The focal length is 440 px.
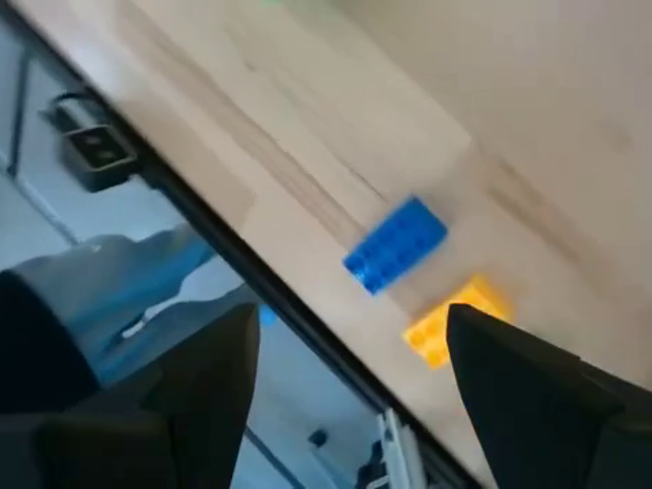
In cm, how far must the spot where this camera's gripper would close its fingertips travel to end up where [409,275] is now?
18.6

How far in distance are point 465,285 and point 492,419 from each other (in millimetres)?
192

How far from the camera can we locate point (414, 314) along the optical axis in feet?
0.976

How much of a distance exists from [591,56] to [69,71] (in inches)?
15.92

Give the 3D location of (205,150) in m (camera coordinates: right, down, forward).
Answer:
(-0.094, -0.074, 0.339)

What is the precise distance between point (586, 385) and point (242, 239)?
1.031 feet

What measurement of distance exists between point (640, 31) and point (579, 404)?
0.188 metres

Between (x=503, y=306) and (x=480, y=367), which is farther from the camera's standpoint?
(x=503, y=306)

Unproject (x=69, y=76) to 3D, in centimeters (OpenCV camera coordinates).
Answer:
(-23.1, -15.2, 38.7)

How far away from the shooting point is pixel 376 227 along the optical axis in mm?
267

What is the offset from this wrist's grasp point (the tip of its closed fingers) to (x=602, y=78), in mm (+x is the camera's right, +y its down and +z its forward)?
(114, -91, 85)

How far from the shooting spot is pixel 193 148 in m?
0.345

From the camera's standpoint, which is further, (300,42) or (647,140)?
(300,42)

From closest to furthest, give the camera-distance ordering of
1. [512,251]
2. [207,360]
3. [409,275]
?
[207,360]
[512,251]
[409,275]

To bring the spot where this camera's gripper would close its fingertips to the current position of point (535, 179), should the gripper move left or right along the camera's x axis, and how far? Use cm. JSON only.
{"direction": "right", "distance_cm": 10.0}

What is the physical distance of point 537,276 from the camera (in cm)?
24.8

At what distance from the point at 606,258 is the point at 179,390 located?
0.755 feet

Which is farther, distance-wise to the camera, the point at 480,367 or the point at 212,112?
the point at 212,112

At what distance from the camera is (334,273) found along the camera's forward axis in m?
0.319

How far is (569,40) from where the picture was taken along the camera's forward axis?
0.195 metres

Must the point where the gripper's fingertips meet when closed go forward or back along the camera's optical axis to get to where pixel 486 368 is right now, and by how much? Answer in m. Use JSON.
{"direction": "back", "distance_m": 0.024}

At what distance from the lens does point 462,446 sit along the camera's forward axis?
1.073ft

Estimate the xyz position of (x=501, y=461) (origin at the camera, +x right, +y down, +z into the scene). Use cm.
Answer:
(3.3, 4.0, 8.2)

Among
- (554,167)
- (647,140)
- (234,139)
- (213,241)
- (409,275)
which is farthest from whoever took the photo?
(213,241)

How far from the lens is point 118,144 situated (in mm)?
350

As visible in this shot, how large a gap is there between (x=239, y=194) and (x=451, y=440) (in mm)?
245

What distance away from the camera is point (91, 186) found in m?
0.327
